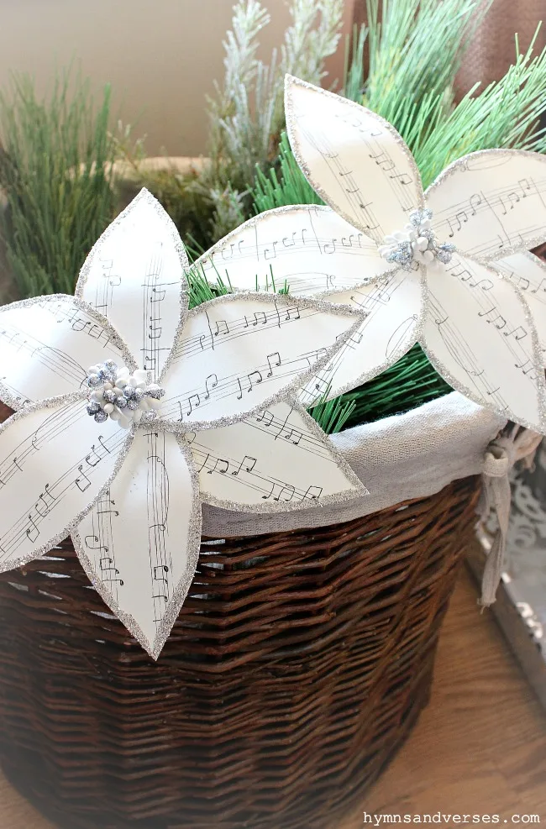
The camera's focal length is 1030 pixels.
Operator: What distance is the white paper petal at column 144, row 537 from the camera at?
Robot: Close to 0.645 m.
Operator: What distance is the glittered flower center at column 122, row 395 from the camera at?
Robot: Close to 0.629 m.
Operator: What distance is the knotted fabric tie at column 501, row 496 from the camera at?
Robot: Close to 0.827 m.
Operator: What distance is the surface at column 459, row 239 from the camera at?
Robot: Close to 0.725 m.
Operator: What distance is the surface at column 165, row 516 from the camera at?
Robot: Close to 0.642 m.
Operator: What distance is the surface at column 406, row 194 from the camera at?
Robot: Close to 0.720 m.
